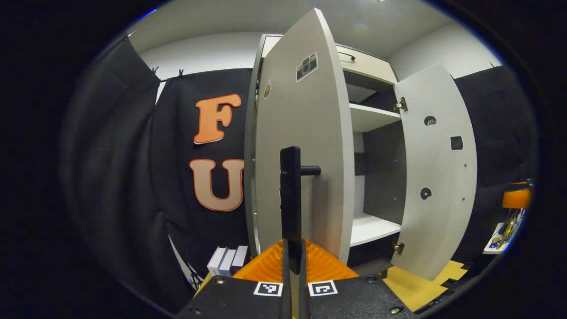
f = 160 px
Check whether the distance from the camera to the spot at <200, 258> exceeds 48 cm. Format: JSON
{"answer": true}
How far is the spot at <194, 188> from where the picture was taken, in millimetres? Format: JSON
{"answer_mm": 633}
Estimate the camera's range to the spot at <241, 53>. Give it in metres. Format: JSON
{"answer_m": 0.767}
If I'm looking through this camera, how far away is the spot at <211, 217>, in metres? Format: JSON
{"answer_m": 0.634}
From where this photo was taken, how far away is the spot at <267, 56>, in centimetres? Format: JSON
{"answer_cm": 24.1}
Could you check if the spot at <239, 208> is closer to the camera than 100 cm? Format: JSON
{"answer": true}
